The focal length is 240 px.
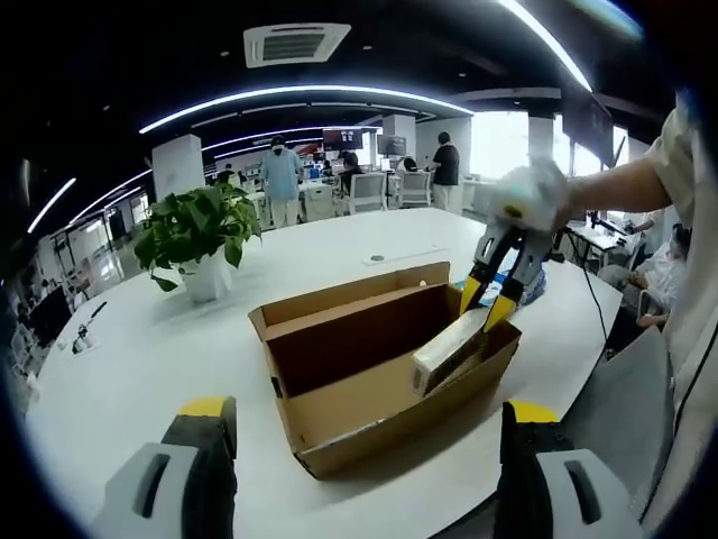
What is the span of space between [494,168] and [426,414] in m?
5.432

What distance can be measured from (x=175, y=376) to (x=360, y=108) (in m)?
6.241

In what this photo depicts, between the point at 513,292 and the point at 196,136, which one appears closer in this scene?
the point at 513,292

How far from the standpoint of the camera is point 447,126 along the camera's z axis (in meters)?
4.684

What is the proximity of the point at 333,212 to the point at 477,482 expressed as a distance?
3.236 m

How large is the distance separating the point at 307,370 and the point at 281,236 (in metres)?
0.777

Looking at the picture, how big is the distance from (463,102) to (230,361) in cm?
582.0

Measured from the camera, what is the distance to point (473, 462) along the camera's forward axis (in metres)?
0.202

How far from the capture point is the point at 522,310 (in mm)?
442

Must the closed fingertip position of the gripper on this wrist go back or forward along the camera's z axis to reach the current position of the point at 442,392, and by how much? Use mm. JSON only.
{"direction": "forward", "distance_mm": 81}

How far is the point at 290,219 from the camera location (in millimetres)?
2673

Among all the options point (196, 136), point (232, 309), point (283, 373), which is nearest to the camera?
point (283, 373)

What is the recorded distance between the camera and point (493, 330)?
300mm

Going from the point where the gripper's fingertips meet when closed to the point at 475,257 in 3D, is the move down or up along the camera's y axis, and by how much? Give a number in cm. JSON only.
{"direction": "up", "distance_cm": 9.4}

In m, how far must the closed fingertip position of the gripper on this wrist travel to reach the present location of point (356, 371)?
0.218

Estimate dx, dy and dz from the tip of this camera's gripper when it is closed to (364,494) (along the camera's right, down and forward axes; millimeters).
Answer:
(-4, 159, 57)

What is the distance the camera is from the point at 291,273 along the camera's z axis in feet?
2.057

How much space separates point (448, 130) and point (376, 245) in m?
5.909

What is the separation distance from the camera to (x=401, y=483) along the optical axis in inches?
7.56

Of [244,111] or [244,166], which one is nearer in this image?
[244,111]

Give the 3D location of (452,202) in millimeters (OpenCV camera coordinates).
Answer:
(1388, -1542, 3629)

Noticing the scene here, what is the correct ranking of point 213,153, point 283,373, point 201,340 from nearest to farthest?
point 283,373
point 201,340
point 213,153

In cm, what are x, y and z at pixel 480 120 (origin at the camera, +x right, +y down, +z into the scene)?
(250.9, -394.6, 388.5)

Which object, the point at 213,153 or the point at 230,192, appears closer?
the point at 230,192

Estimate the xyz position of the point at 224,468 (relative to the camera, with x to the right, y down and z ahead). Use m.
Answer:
(-0.052, 0.062, 0.055)

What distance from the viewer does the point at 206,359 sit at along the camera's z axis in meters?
0.345

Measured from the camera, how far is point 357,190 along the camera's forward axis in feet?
8.239
